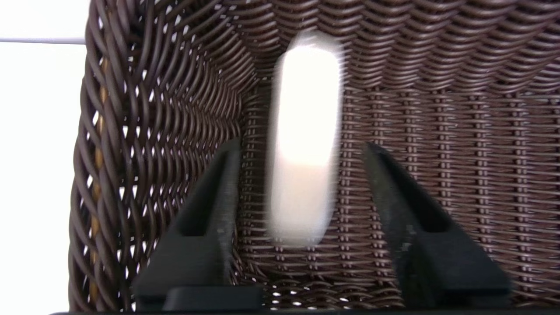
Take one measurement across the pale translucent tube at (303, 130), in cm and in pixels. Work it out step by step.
Real size ≈ 13.0 cm
Endpoints: (298, 245), (309, 32)
Size in the image = sqrt((309 - 298)^2 + (245 - 32)^2) = 213 px
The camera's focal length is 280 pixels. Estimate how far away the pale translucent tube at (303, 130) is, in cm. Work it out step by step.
Depth = focal length * real size / size in the image = 280 * 13.0 / 213 = 17.1 cm
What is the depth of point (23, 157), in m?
0.22
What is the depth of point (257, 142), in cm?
19.6
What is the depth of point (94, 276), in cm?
9.9
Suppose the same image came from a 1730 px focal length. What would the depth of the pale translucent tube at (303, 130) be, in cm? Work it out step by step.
Depth = focal length * real size / size in the image = 1730 * 13.0 / 213 = 105.6 cm
